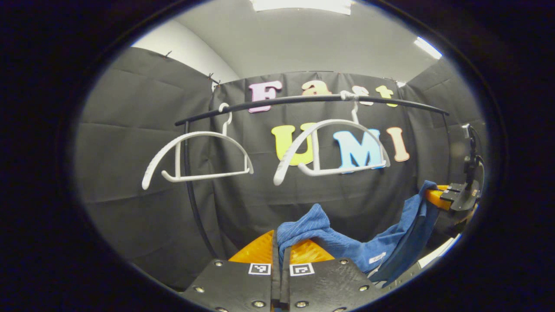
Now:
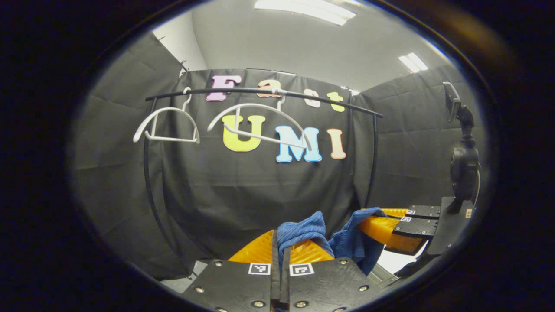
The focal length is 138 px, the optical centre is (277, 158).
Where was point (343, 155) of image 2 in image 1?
[407, 156]
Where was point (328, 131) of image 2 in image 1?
[388, 130]
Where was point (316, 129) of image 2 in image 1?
[377, 131]
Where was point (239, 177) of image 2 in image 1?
[300, 194]
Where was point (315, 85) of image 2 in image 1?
[360, 80]
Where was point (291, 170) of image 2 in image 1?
[355, 180]
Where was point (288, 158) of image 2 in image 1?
[352, 168]
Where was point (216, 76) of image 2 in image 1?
[253, 85]
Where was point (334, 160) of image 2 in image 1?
[398, 163]
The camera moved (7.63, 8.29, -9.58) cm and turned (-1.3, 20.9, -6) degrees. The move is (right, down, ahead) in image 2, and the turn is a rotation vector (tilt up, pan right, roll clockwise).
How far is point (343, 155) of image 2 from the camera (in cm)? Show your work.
In image 1: (407, 156)
Lens distortion: too large to triangulate
Depth ≈ 106.5 cm
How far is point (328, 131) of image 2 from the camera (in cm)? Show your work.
In image 1: (388, 130)
Lens distortion: too large to triangulate
Depth ≈ 106.4 cm
